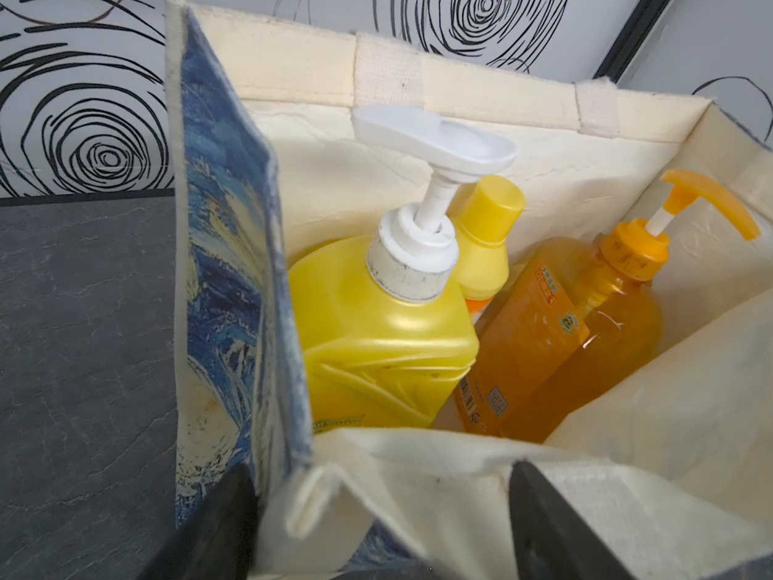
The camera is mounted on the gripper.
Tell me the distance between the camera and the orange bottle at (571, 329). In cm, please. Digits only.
27.2
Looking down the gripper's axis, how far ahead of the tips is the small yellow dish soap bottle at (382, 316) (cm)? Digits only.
7.3
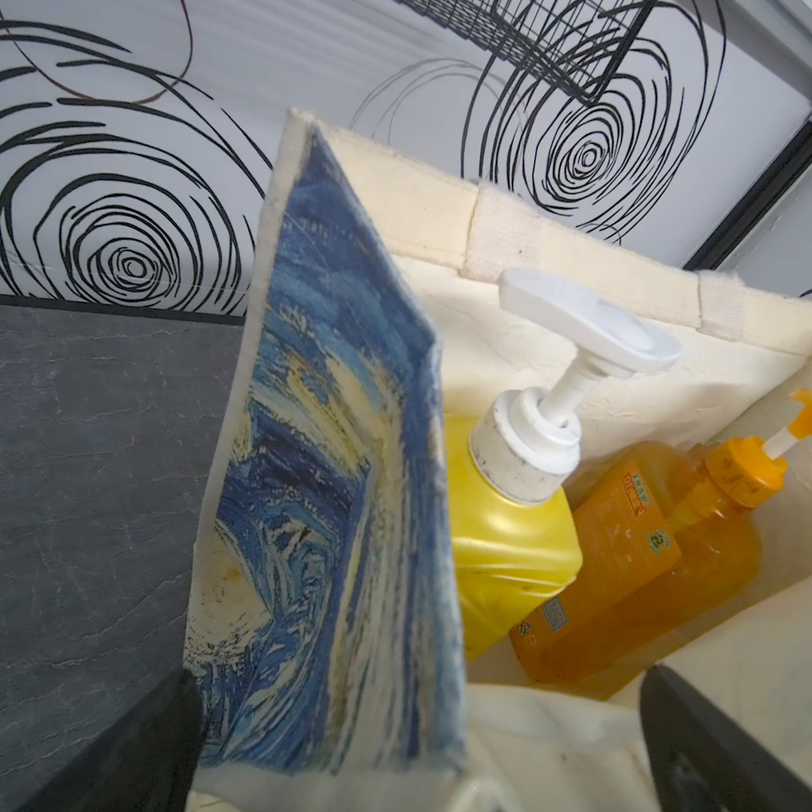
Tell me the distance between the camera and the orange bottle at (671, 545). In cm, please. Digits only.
26.6
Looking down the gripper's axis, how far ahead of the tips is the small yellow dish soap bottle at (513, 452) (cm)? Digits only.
6.8
